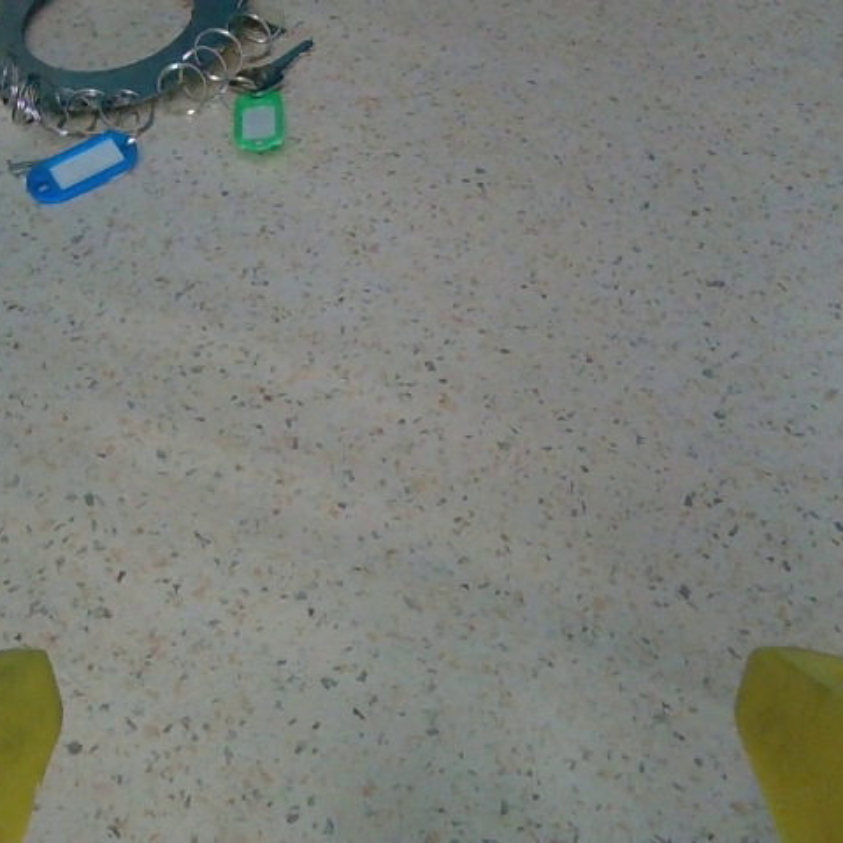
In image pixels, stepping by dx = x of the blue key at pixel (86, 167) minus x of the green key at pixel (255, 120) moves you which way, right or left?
left
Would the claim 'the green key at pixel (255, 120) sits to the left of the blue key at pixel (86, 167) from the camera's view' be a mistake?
yes
